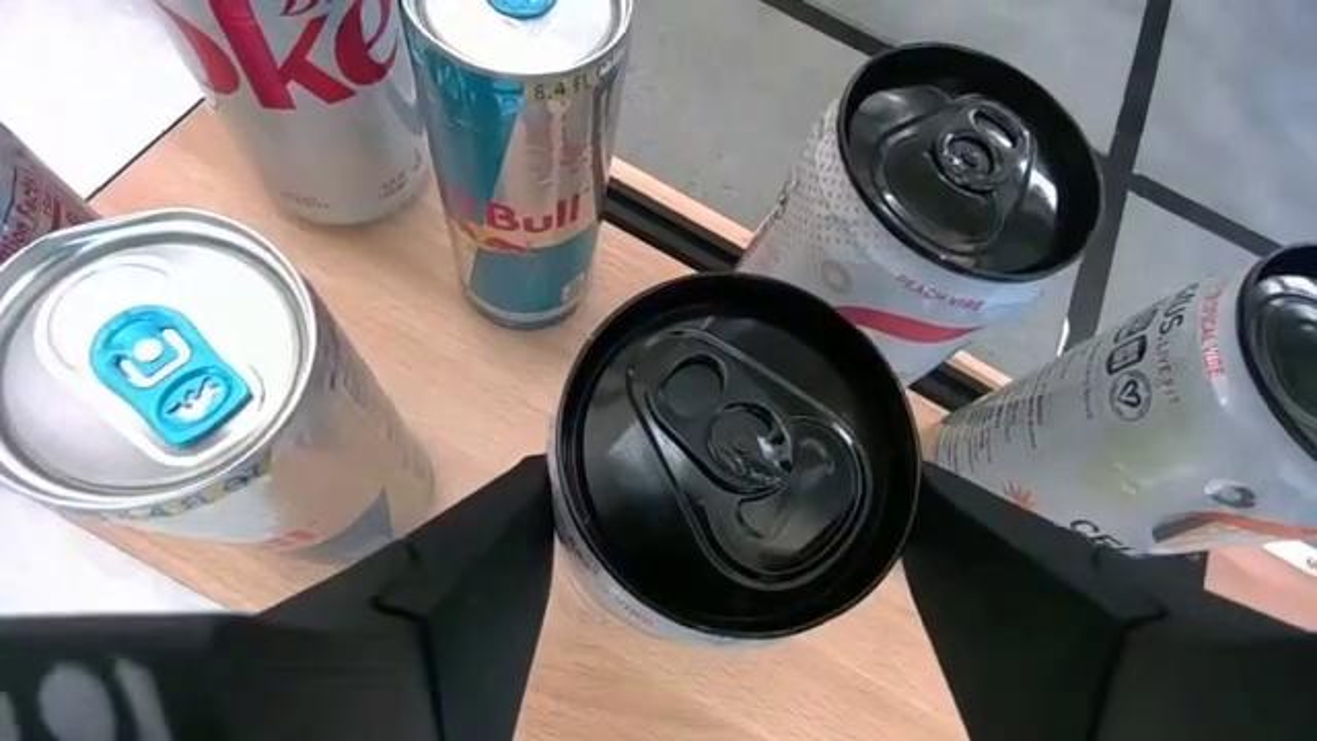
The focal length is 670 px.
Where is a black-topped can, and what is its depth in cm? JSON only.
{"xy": [733, 443], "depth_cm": 9.8}
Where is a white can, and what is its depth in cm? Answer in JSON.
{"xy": [1145, 441], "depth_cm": 14.1}
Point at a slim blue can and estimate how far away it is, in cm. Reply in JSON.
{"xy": [519, 60], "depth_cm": 14.3}
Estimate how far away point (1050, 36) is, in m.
1.645
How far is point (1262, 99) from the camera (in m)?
1.690
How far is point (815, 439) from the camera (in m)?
0.101
